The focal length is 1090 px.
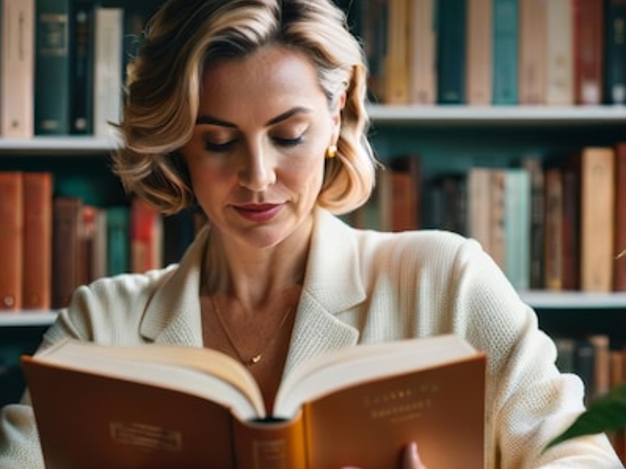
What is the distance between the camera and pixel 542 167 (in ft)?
8.25

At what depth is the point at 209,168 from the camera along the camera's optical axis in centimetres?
140

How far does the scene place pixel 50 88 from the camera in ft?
7.33

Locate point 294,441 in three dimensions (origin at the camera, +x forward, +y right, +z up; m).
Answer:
(0.95, -0.02, -0.18)

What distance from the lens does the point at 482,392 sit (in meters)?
1.00

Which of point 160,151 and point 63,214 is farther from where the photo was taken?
point 63,214

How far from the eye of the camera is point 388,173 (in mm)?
2344

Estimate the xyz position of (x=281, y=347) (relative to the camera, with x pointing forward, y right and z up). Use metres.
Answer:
(1.51, -0.04, -0.16)

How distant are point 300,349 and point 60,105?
1019mm

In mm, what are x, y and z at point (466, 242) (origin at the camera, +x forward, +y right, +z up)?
(1489, 211, -11)

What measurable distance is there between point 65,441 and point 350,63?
0.65 metres

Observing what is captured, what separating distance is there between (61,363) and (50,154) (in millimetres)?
1455

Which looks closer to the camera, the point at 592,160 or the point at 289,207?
the point at 289,207

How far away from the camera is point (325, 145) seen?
1430 mm

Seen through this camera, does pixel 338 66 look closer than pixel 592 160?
Yes

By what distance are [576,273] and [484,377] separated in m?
1.41

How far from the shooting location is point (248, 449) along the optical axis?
96 cm

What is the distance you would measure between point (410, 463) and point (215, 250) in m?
0.67

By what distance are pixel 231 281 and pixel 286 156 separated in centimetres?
27

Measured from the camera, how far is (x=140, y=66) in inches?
58.3

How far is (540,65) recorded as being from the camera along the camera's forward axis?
7.51 feet
